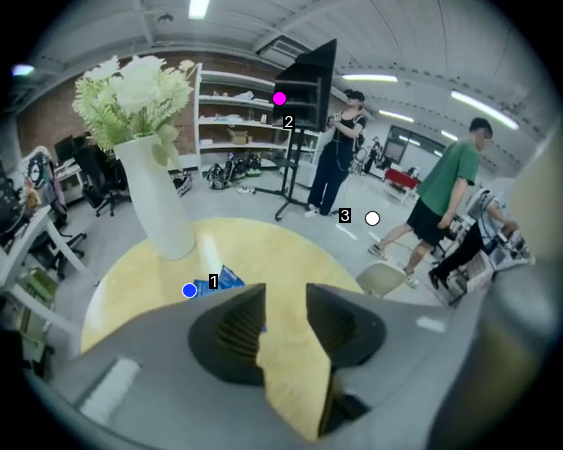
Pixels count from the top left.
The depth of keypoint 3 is 6.6 feet.
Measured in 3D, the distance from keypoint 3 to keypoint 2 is 7.4 feet.
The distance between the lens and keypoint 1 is 0.7 feet.
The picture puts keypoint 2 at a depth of 4.3 feet.
